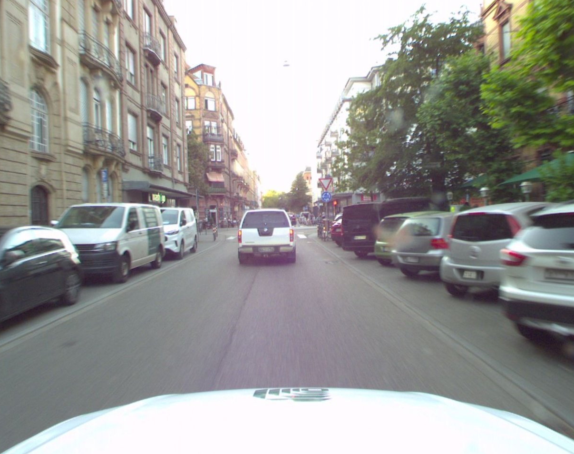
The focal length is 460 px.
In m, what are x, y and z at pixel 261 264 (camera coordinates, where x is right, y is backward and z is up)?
(-0.84, -14.85, -1.16)

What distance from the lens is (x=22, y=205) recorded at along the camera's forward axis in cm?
1354

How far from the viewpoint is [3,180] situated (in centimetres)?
1270

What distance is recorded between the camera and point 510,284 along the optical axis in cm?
506

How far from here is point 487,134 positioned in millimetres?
19377

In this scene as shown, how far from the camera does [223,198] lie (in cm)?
6137

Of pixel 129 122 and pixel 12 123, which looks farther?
pixel 129 122

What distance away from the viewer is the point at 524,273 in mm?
4863

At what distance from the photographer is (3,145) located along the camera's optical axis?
499 inches

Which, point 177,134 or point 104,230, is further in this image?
point 177,134

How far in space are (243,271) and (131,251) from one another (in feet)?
10.6

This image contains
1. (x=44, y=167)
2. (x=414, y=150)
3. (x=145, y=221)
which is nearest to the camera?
(x=145, y=221)

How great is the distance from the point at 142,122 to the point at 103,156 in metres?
7.47

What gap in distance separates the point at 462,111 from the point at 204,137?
41354 mm

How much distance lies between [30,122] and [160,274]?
635 centimetres

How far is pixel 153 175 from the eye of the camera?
28.0 m

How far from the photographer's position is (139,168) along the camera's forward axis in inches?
984

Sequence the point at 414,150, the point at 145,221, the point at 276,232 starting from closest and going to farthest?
the point at 145,221 < the point at 276,232 < the point at 414,150

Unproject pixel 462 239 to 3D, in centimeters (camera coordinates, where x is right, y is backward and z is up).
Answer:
(296, -782, -19)

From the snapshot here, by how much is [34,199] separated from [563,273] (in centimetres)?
1592

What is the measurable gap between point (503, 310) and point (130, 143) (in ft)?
75.6

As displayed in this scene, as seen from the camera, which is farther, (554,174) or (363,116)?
(363,116)

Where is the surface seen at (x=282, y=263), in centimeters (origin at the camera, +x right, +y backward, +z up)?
(-15, -1490, -115)
